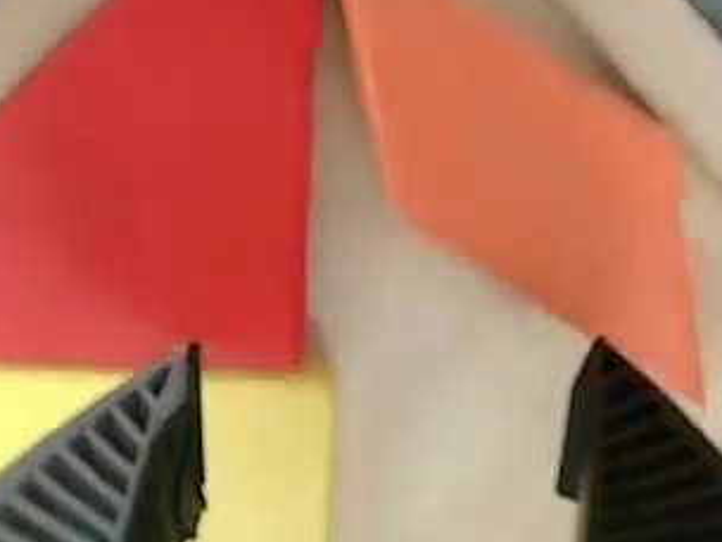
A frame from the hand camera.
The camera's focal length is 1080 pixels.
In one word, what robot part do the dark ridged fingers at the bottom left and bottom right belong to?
Gripper
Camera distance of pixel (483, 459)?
0.135 m
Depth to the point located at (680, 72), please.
0.117 m
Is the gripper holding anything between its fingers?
No, there is nothing held between the gripper's fingers.
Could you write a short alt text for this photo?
A blurry close-up of flat, brightly coloured shapes on a pale surface, seen between two dark ridged gripper fingers.
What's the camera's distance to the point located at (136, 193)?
0.120 m
